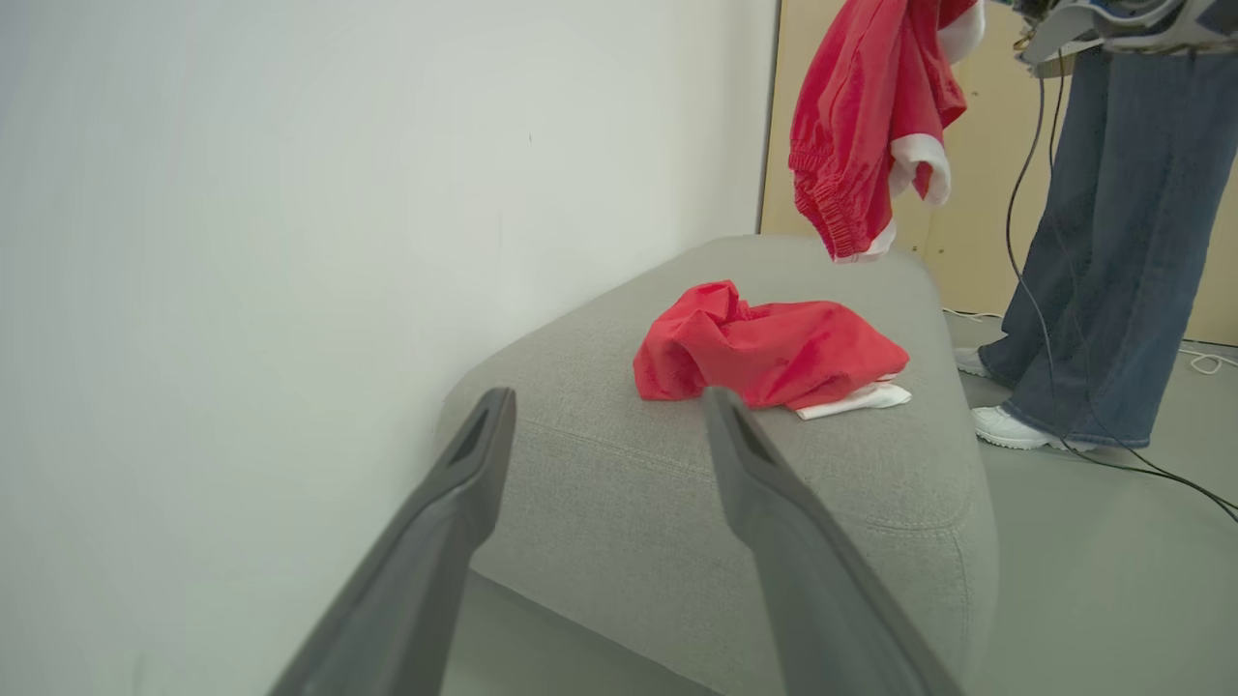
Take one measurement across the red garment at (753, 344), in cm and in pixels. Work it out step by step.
True span ≈ 22.2 cm
Edge pixels: (646, 337), (907, 356)
Span in the image = √((907 - 646)² + (356 - 337)²) = 262 px
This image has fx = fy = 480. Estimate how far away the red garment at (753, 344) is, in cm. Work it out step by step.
Distance = focal length × true span / span in the image = 480 × 22.2 / 262 = 40.7 cm
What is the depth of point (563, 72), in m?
0.638
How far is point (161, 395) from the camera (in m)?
0.333
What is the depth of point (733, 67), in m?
1.176
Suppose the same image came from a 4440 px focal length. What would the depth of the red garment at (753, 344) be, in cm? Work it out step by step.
Distance = focal length × true span / span in the image = 4440 × 22.2 / 262 = 376.2 cm
